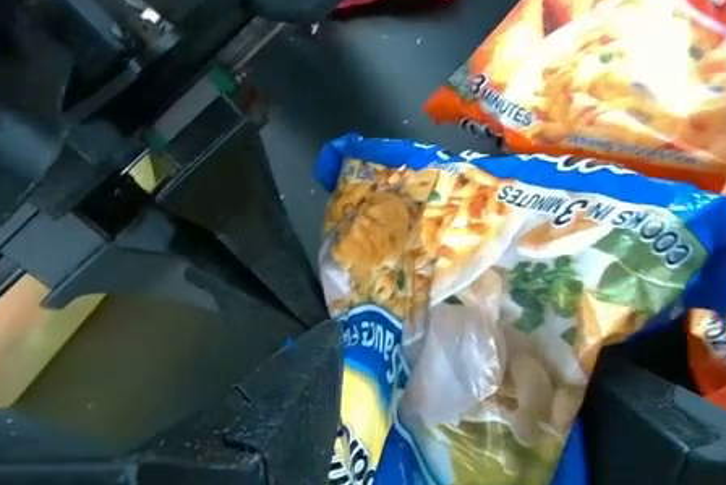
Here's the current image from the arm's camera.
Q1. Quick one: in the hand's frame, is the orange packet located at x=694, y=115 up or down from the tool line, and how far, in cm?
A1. 4.6 up

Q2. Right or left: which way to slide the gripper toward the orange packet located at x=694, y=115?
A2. right

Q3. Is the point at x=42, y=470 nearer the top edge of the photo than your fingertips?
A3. no

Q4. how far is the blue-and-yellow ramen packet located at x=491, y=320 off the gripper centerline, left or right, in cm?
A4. 0.5 to the right

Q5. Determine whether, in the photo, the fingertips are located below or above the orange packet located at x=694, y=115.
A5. below

